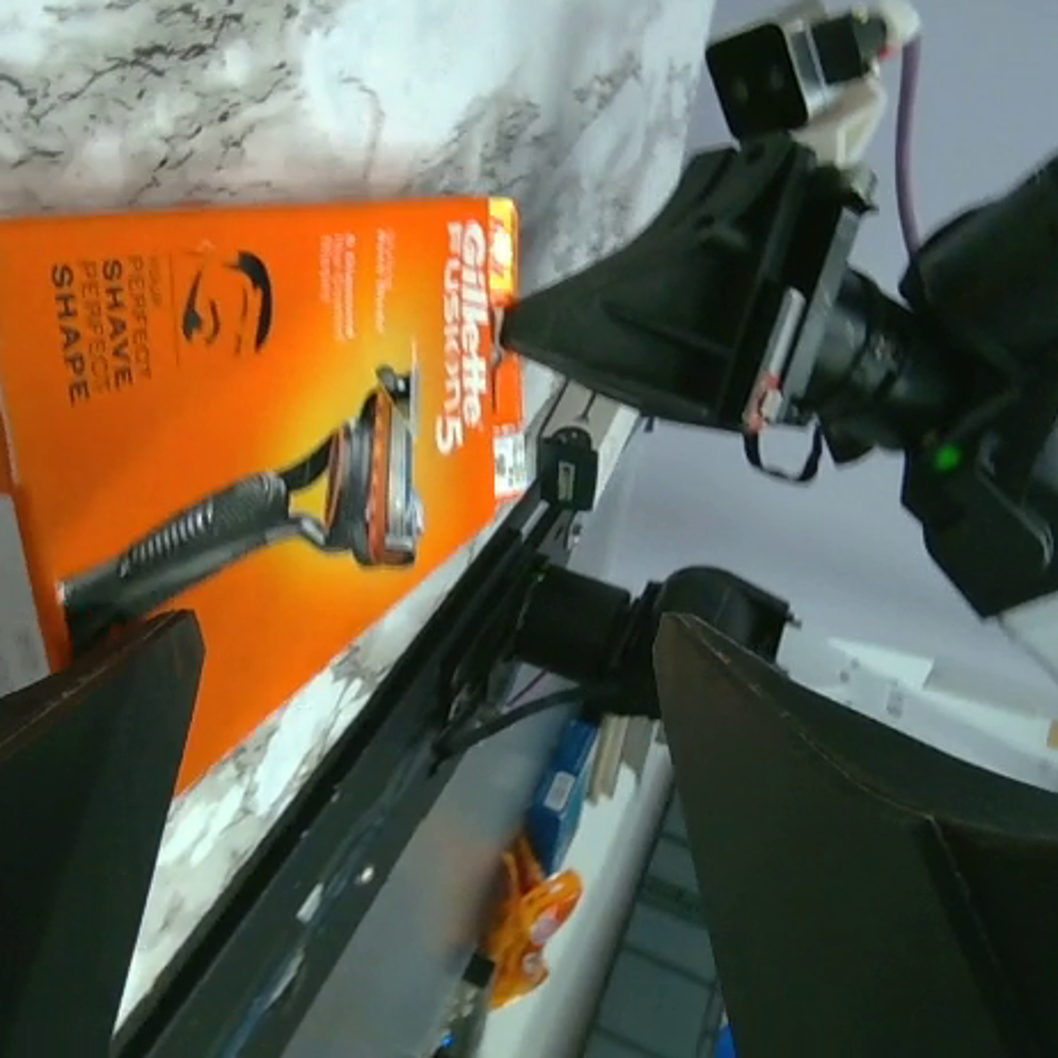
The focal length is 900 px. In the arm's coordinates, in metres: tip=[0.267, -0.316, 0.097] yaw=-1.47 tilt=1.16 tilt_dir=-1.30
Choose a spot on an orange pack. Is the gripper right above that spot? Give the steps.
Orange pack: at (241, 415)
Where the gripper would land: (211, 561)
Error right in the picture ≈ 0.020 m
Error up in the picture ≈ 0.018 m
Picture right, in the arm's axes = (cos(yaw), sin(yaw)) = (cos(-1.47), sin(-1.47)) = (0.101, -0.995)
Picture up, in the arm's axes = (-sin(yaw), cos(yaw)) = (0.995, 0.101)
Move = error right · picture right + error up · picture up = 0.020 · (0.101, -0.995) + 0.018 · (0.995, 0.101) = (0.020, -0.018) m
Target = tip + move = (0.267, -0.316) + (0.020, -0.018) = (0.287, -0.334) m
Distance to move = √(0.020² + (-0.018)²) = 0.027 m
Lined up (within 0.02 m)? 0.027 ≥ 0.02, so no
